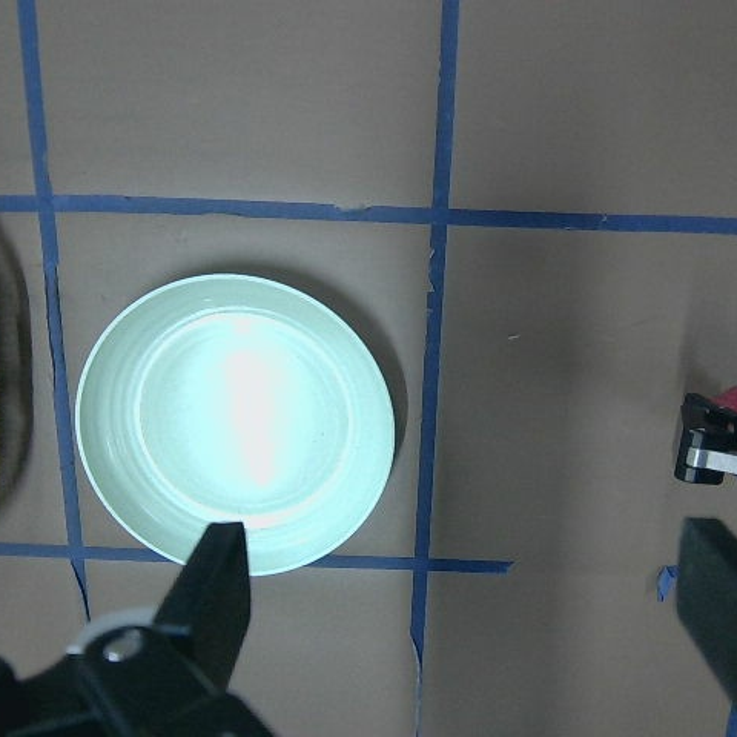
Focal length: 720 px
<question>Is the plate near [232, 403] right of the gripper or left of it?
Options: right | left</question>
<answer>left</answer>
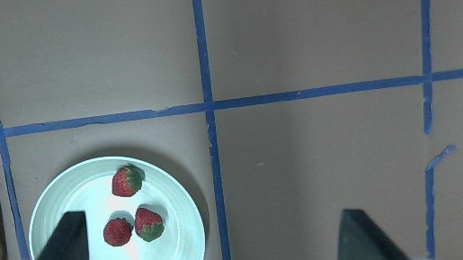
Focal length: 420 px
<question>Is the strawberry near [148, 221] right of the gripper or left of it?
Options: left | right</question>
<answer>left</answer>
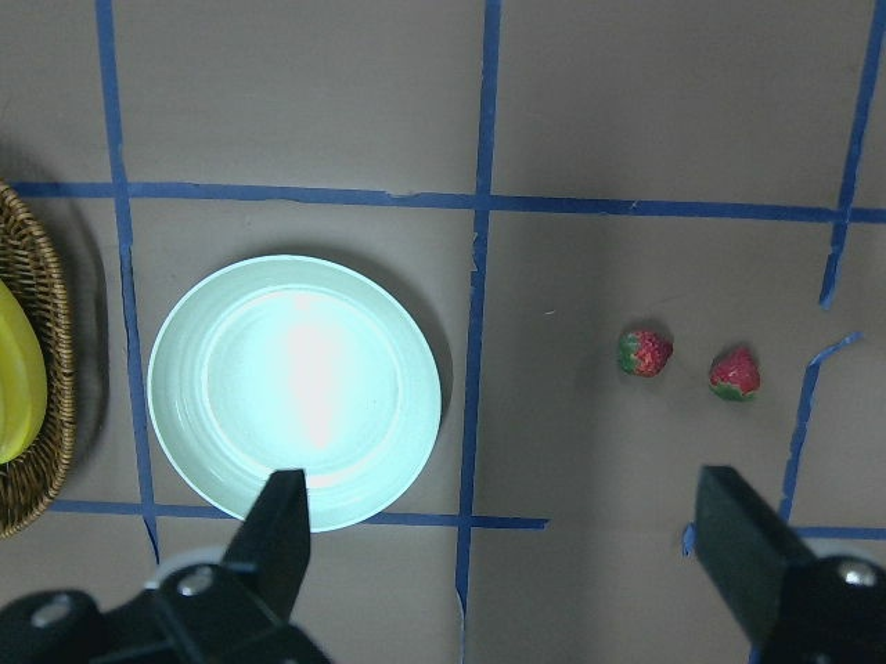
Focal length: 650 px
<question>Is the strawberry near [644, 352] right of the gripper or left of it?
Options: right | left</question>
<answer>right</answer>
